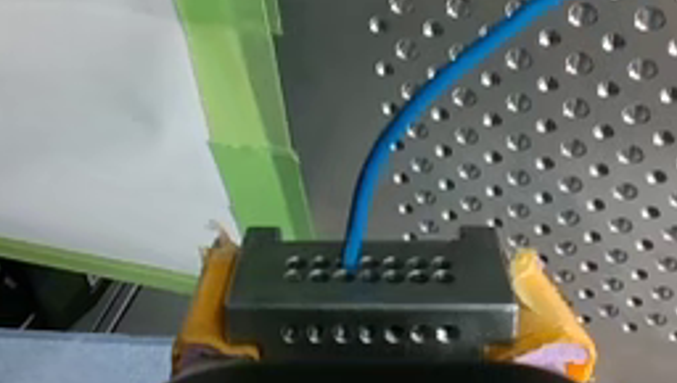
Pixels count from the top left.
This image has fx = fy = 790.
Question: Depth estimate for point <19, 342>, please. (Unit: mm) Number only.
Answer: 499

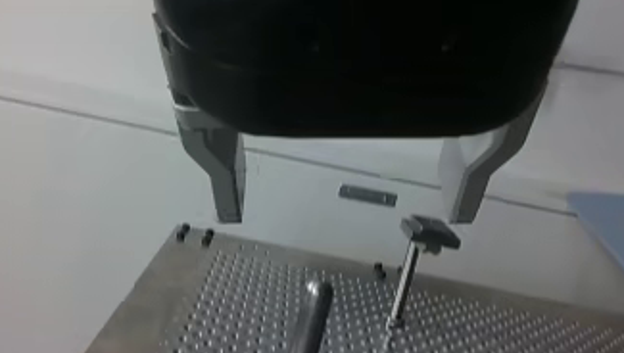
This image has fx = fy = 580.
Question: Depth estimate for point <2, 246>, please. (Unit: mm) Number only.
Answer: 1204

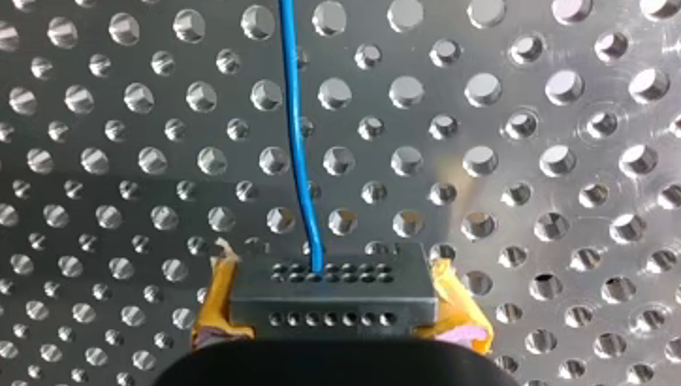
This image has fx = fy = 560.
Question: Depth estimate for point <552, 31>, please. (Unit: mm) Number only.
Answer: 144

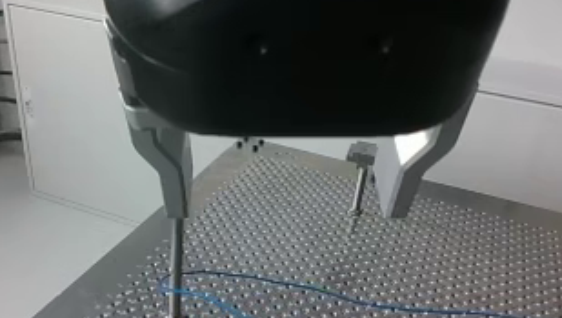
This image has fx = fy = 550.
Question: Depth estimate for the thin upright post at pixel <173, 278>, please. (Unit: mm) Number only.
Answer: 545

